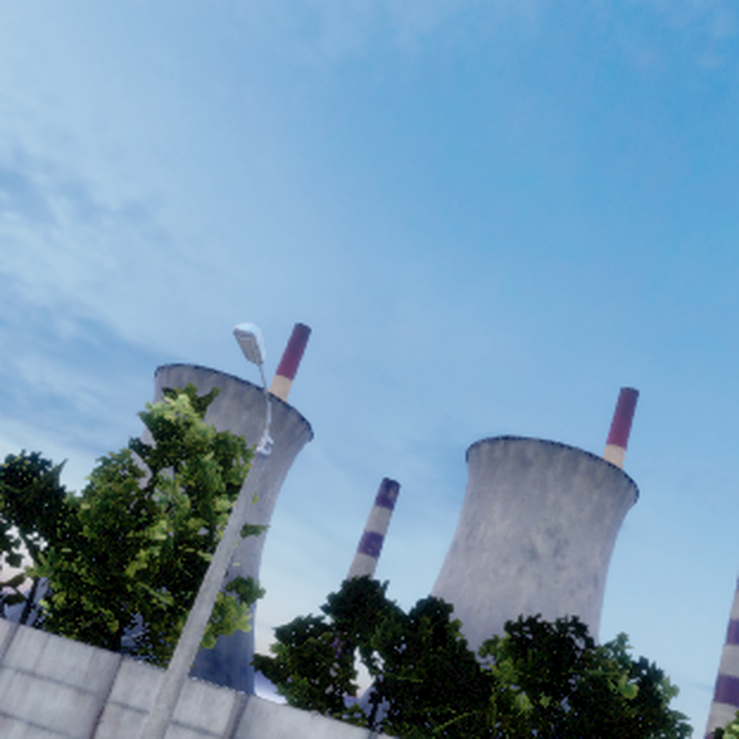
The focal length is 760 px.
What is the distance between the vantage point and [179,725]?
49.2ft

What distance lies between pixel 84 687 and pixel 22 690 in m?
1.45

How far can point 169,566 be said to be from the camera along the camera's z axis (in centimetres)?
1856

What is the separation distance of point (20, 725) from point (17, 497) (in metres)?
9.03

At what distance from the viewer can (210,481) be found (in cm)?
1955

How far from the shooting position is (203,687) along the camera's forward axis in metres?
15.2

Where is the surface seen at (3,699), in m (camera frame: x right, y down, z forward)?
(-7.97, 7.34, 16.39)

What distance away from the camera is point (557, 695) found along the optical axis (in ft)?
58.9

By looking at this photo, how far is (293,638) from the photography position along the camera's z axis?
685 inches

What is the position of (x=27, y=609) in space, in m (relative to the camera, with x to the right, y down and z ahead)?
(-10.72, 7.81, 24.18)

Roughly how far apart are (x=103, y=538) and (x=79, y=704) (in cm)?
371

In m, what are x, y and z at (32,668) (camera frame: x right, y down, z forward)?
(-7.40, 6.73, 16.60)

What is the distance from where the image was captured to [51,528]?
24520mm

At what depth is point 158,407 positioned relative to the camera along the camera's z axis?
825 inches

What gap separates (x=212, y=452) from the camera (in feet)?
68.8

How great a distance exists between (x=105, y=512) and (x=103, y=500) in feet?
5.25
